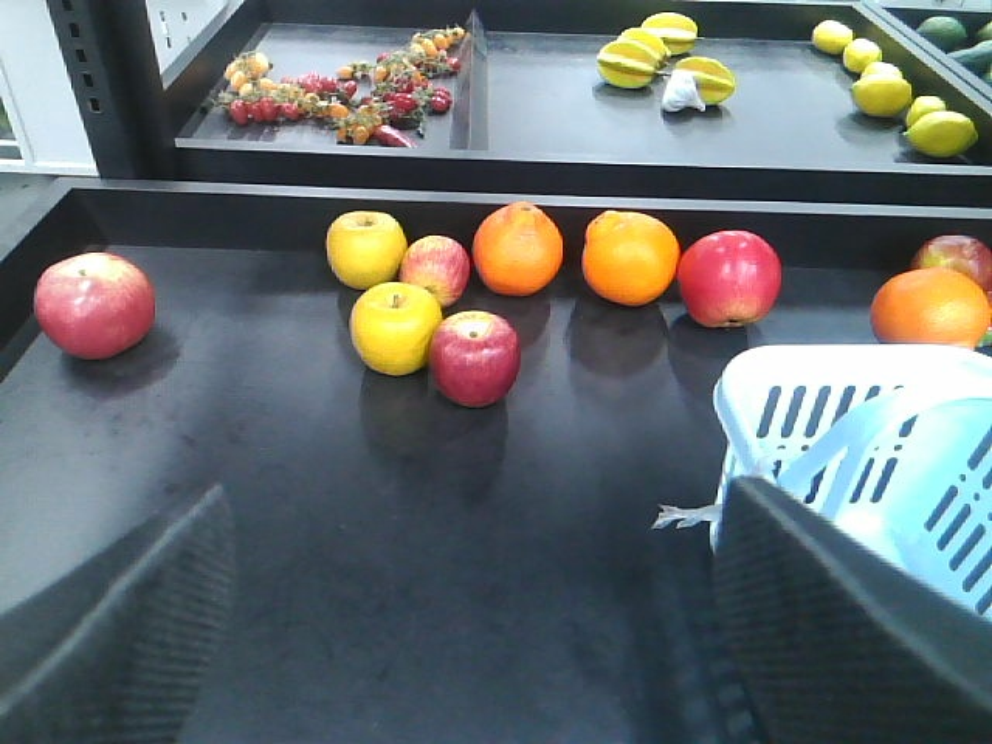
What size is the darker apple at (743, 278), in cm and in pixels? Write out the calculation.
Actual size ≈ 9.0 cm
Edge pixels: (678, 278), (780, 278)
Size in the image = 780 - 678 = 102 px
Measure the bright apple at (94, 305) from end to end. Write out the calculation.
Actual size ≈ 8.9 cm
Edge pixels: (94, 253), (94, 358)
Size in the image = 358 - 253 = 105 px
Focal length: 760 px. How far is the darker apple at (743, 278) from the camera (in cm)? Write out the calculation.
Distance = focal length × actual size / size in the image = 760 × 9.0 / 102 = 67.1 cm
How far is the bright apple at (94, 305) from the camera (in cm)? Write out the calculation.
Distance = focal length × actual size / size in the image = 760 × 8.9 / 105 = 64.4 cm
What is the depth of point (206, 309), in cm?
74.0
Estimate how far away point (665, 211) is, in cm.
79.1
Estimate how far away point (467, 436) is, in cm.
61.7
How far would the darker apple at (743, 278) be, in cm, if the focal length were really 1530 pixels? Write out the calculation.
Distance = focal length × actual size / size in the image = 1530 × 9.0 / 102 = 135.0 cm
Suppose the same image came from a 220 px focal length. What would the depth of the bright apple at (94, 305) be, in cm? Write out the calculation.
Distance = focal length × actual size / size in the image = 220 × 8.9 / 105 = 18.6 cm
